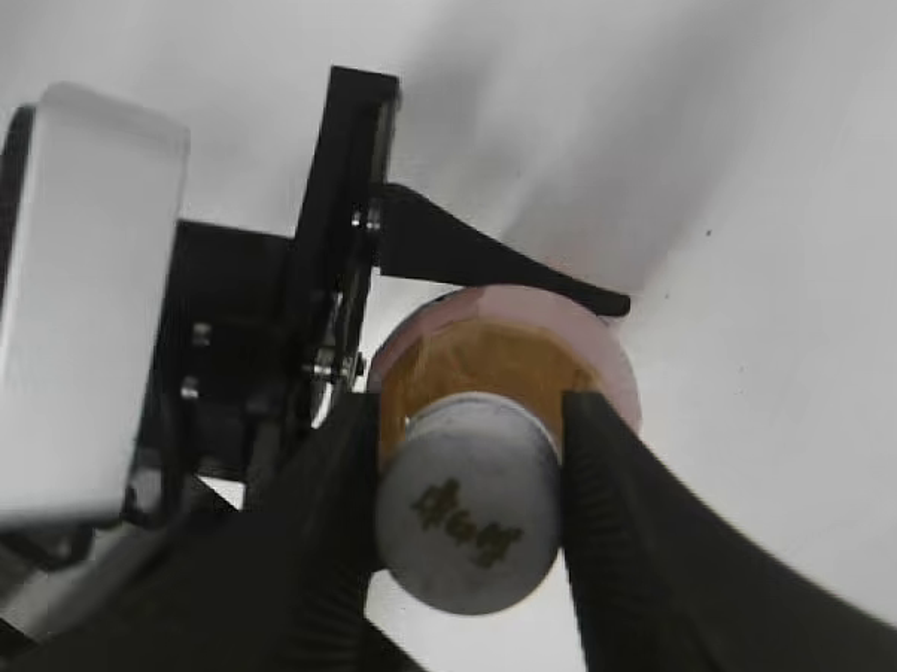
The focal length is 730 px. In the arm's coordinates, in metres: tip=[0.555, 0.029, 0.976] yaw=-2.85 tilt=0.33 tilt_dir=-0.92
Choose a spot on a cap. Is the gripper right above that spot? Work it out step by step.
Cap: at (468, 501)
Going straight down, the gripper lands at: (473, 448)
Gap right in the picture ≈ 0.002 m
Gap up in the picture ≈ -0.002 m
Picture right, in the arm's axes = (cos(yaw), sin(yaw)) = (cos(-2.85), sin(-2.85)) = (-0.958, -0.287)
Picture up, in the arm's axes = (-sin(yaw), cos(yaw)) = (0.287, -0.958)
Move = gap right × picture right + gap up × picture up = 0.002 × (-0.958, -0.287) + (-0.002) × (0.287, -0.958) = (-0.002, 0.001) m
New position = tip + move = (0.555, 0.029) + (-0.002, 0.001) = (0.553, 0.030) m
Distance to move = √((-0.002)² + 0.001²) = 0.002 m
Lined up (within 0.02 m)? 0.002 < 0.02, so yes
